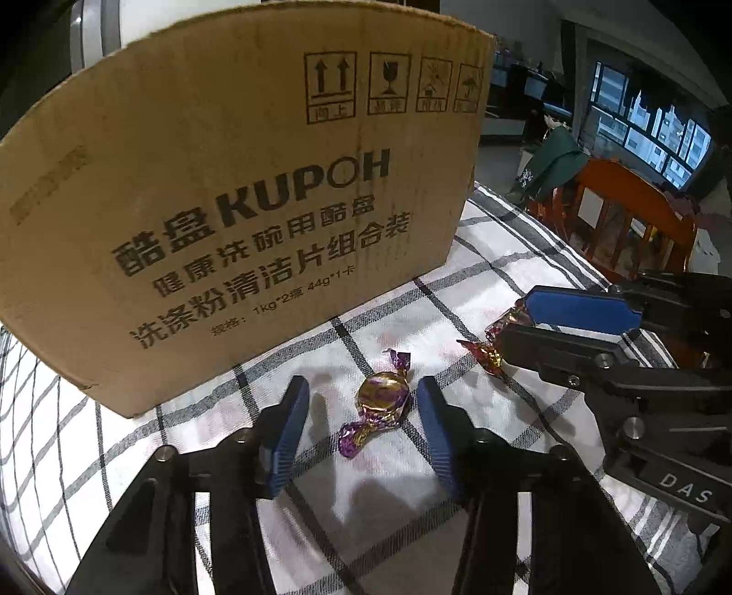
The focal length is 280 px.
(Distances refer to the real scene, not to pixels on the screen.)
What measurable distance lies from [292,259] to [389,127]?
64 millimetres

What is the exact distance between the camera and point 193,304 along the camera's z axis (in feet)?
0.310

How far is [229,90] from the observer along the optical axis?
1.95 inches

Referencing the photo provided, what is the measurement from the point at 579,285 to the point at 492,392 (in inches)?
5.35

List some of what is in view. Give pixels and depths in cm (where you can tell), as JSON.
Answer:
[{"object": "wooden chair", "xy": [632, 215]}, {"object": "gold-and-purple wrapped candy", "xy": [382, 396], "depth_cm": 11.9}, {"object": "black-and-grey check", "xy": [481, 284], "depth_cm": 17.9}]

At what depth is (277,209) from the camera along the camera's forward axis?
8.8 cm

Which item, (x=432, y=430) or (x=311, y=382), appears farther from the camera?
(x=311, y=382)

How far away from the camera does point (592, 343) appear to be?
72 mm

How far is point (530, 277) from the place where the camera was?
0.185 meters

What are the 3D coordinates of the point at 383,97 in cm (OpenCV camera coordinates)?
(0.7, -7.2, 7.4)

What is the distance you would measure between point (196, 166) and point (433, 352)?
0.137m

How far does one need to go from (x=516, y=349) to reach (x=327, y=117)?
0.350 feet

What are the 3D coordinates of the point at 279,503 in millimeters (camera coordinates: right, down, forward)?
(-37, 85, 100)

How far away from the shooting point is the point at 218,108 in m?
0.052

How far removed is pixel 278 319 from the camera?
132mm

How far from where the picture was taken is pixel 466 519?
94 mm

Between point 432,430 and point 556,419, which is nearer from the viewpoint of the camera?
point 432,430

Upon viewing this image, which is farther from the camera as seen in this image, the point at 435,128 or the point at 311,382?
the point at 311,382
